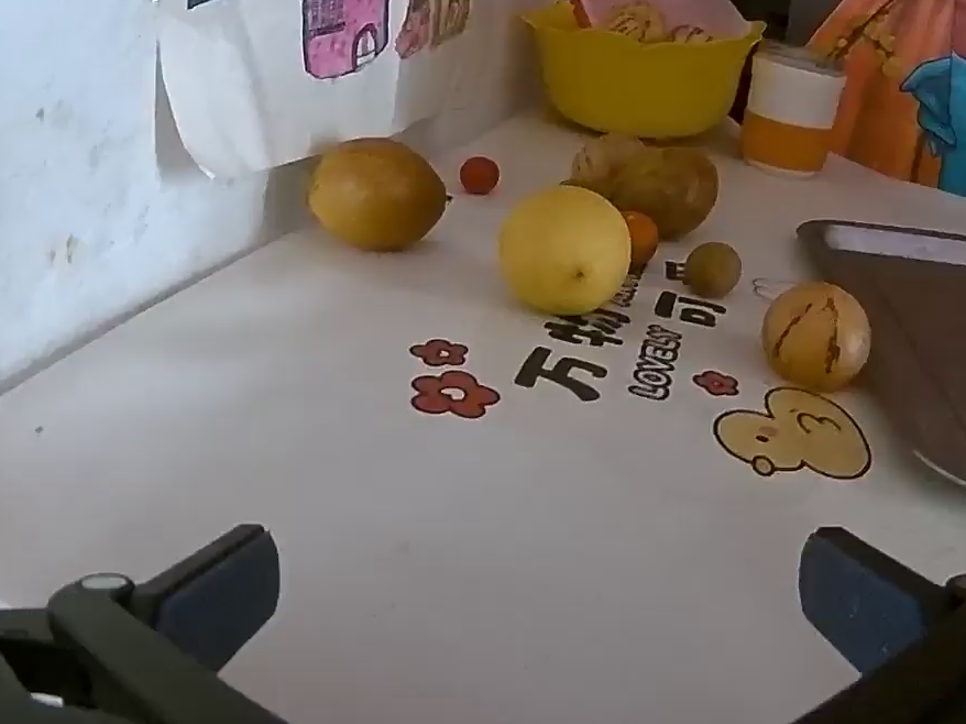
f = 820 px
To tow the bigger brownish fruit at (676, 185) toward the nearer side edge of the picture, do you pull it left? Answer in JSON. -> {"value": "no"}
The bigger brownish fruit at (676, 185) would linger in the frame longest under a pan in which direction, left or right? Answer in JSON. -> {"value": "right"}
